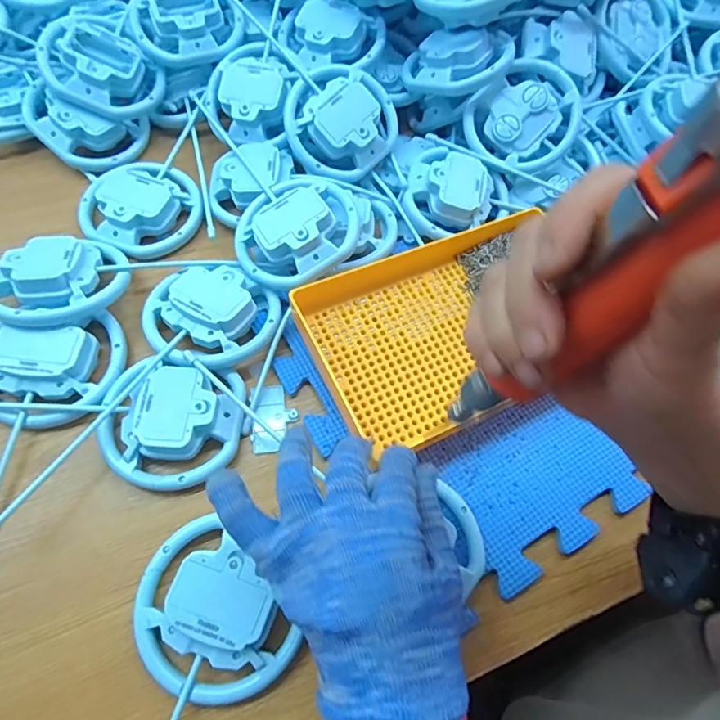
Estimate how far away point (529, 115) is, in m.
0.436
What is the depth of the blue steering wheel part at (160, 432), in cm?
34.1
